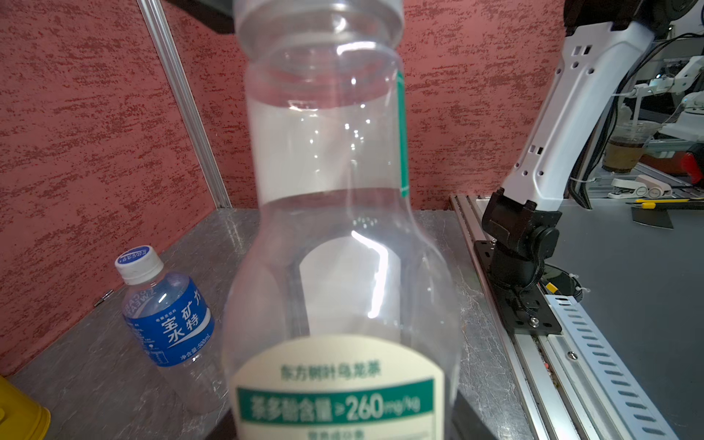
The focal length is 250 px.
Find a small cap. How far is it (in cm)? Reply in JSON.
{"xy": [138, 264], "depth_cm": 22.3}
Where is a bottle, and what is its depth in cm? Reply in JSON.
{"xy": [167, 315], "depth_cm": 23.7}
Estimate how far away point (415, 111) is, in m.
0.622
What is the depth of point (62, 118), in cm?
44.8
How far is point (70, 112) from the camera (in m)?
0.460
